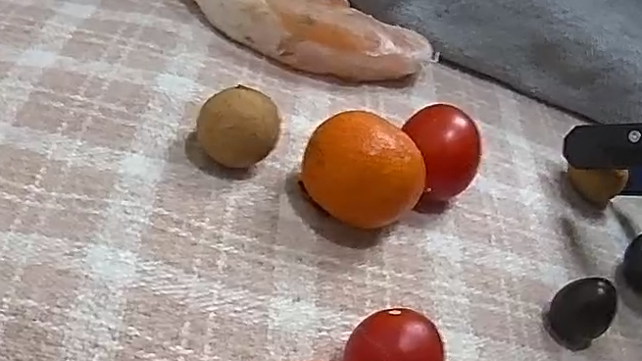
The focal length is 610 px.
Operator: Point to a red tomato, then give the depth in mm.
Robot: x=396, y=353, 137 mm
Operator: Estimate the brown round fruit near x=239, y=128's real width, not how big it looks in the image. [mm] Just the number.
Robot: 25
